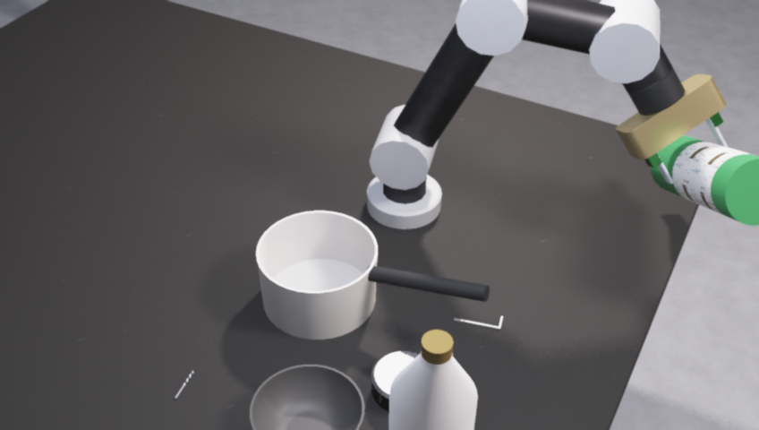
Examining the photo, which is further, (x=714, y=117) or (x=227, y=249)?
(x=227, y=249)

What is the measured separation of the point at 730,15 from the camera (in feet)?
10.861

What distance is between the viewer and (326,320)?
1252 mm

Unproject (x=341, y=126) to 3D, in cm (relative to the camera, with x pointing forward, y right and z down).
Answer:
(167.6, -7.0, -16.2)

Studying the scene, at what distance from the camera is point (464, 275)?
4.521 feet

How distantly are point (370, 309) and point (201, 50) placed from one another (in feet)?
2.703

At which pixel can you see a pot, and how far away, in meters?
(328, 265), 1.386 meters

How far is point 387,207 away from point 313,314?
0.888ft

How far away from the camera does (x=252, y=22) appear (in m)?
3.240

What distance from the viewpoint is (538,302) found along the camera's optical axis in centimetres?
133.6

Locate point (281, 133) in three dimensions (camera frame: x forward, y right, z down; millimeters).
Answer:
(1657, -178, -147)

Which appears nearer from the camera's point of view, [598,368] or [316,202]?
[598,368]

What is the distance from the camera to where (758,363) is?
6.736 ft

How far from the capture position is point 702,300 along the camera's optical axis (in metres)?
2.203

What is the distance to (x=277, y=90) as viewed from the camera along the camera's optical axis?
69.55 inches

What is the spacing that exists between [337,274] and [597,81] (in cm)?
184.4

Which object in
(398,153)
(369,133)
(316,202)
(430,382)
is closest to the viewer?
(430,382)

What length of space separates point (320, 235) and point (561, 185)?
443 millimetres
